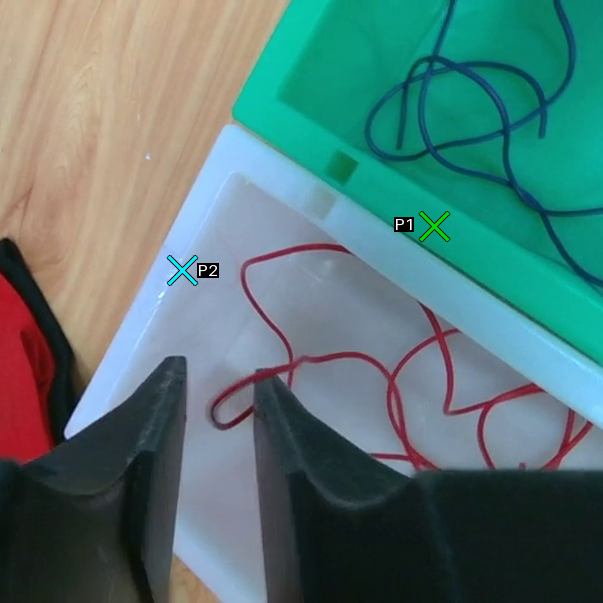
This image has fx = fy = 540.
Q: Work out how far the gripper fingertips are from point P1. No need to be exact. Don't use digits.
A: sixty-seven millimetres
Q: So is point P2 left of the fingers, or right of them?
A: left
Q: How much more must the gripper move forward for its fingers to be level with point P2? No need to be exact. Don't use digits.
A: thirty millimetres
